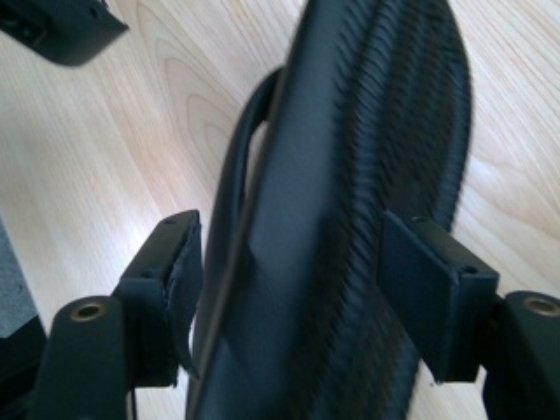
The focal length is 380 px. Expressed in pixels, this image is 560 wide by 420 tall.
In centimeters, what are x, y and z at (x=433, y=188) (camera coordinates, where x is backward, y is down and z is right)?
(-17.9, -1.0, 7.1)

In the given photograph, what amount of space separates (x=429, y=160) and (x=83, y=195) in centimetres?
18.6

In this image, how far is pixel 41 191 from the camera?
215mm

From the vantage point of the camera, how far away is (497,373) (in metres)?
0.068

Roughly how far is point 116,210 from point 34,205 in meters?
0.051

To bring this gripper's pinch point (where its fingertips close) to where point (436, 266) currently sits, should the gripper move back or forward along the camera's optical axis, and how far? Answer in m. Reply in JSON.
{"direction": "back", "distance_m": 0.038}

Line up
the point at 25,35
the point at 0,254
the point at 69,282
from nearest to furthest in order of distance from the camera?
the point at 25,35 < the point at 69,282 < the point at 0,254

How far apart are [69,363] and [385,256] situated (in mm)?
72

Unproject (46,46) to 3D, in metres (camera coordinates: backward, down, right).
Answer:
(-0.105, -0.047, -0.067)

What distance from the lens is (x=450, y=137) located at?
18.6 cm

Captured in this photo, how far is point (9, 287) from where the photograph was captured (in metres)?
0.814

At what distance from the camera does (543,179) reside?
0.203 m

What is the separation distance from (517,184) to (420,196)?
0.221ft

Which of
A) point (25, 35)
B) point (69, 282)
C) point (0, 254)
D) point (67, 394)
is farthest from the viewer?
point (0, 254)

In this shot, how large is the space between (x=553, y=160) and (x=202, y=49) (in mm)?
205

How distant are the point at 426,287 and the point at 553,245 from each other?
159 millimetres

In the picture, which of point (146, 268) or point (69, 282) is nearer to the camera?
point (146, 268)

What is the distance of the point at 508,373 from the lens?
64 millimetres

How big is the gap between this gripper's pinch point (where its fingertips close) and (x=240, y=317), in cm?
3.1

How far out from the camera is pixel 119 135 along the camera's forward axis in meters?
0.220

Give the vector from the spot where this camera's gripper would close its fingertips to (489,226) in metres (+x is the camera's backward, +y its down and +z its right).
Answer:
(-0.086, 0.002, 0.104)

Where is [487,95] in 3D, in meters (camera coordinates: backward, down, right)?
(-0.215, -0.063, 0.114)

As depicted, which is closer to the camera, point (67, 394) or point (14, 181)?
point (67, 394)

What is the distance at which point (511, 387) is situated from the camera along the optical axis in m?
0.063

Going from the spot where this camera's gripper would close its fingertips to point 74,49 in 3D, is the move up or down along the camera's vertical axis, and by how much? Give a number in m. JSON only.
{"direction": "up", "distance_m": 0.053}

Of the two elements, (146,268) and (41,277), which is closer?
(146,268)

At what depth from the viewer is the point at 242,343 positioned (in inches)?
4.80
